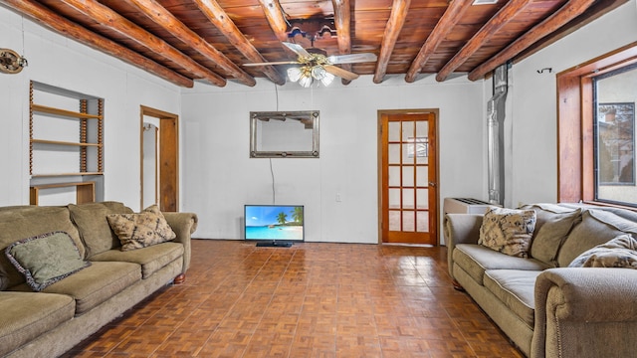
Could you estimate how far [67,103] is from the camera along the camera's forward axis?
3539 mm

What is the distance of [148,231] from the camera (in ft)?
10.3

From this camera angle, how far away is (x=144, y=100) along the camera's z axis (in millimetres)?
4426

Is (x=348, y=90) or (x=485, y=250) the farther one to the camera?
(x=348, y=90)

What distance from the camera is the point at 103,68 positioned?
372cm

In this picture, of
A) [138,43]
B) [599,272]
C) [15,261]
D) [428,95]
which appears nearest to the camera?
[599,272]

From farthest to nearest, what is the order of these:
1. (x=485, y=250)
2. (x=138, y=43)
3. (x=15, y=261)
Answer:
1. (x=138, y=43)
2. (x=485, y=250)
3. (x=15, y=261)

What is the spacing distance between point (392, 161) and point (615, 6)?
2967mm

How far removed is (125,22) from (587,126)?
4.55 m

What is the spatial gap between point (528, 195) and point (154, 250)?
4192 millimetres

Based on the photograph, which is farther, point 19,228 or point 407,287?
point 407,287

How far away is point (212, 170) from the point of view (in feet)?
17.4

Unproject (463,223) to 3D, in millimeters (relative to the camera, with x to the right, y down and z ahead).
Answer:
(1504, 460, 3260)

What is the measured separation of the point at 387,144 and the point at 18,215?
434cm

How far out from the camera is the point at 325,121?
5.07 m

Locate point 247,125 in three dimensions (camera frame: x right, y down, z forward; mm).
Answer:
(-1184, -886, 5223)

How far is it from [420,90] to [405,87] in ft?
0.78

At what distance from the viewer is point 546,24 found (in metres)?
2.89

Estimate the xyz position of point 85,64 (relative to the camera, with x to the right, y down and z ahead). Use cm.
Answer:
(-260, -128, 349)

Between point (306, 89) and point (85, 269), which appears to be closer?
point (85, 269)

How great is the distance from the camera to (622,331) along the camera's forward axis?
5.18 feet

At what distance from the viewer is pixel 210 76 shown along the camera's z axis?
4.64 meters

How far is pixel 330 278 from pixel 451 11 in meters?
2.81
